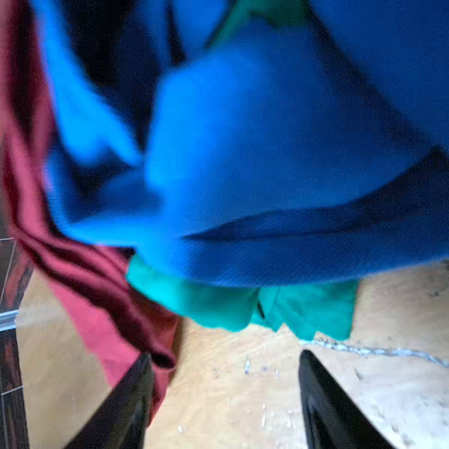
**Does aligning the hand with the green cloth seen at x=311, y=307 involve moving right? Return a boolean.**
True

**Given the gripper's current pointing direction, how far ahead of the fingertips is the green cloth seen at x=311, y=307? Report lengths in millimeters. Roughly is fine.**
27 mm along the approach axis.

